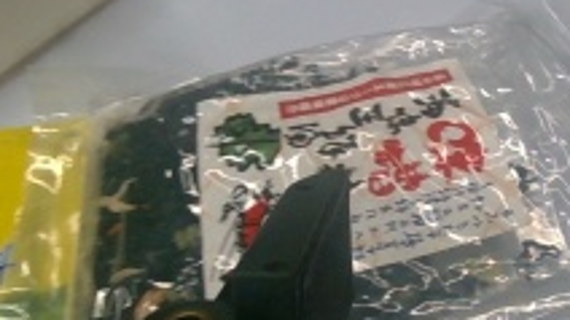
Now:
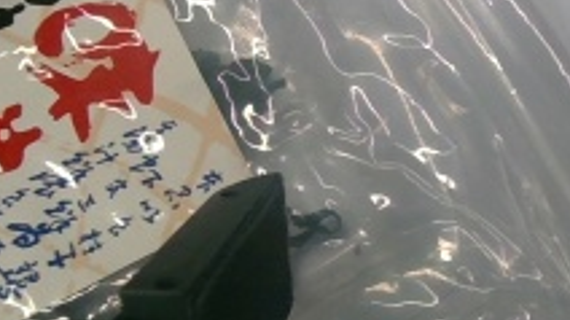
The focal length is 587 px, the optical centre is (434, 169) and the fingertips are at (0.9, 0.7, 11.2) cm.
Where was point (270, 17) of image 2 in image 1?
[540, 145]
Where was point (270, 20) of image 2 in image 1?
[539, 146]
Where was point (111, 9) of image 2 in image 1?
[464, 125]
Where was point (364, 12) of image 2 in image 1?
out of view
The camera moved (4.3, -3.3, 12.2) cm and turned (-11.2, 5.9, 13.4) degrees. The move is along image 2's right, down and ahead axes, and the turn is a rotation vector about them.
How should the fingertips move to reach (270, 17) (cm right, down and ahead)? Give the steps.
Match in image 1: (540, 145)
Lens distortion: small
With the camera's turn undone = (540, 145) rotated by (11.2, -5.9, -13.4) degrees = (459, 12)
Shift in x = 459 − 270 = 189 px
Pixels from centre = 459 − 434 = 25 px
Depth = (focal length × move right − pixels from centre × move ahead) / shift = (587 × 4.3 − 25 × 12.2) / 189 = (2524.1 − 305) / 189 = 2219.1 / 189 = 11.7 cm
Right of the camera = (x − centre x) × depth / focal length = (270 − 434) × 11.7 / 587 = -3.3 cm
Down from the camera = (y − centre y) × depth / focal length = (17 − 169) × 11.7 / 587 = -3.0 cm
From the fingertips = (right, down, depth) − fingertips = (-3.3, -3.0, 11.7) − (0.9, 0.7, 11.2) = (-4.2, -3.7, 0.5) cm
Between the fingers? no
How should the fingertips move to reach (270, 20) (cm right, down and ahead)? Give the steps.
Match in image 1: (539, 146)
Lens distortion: small
With the camera's turn undone = (539, 146) rotated by (11.2, -5.9, -13.4) degrees = (458, 13)
Shift in x = 458 − 270 = 188 px
Pixels from centre = 458 − 434 = 24 px
Depth = (focal length × move right − pixels from centre × move ahead) / shift = (587 × 4.3 − 24 × 12.2) / 188 = (2524.1 − 292.8) / 188 = 2231.3 / 188 = 11.9 cm
Right of the camera = (x − centre x) × depth / focal length = (270 − 434) × 11.9 / 587 = -3.3 cm
Down from the camera = (y − centre y) × depth / focal length = (20 − 169) × 11.9 / 587 = -3.0 cm
From the fingertips = (right, down, depth) − fingertips = (-3.3, -3.0, 11.9) − (0.9, 0.7, 11.2) = (-4.2, -3.7, 0.7) cm
Between the fingers? no
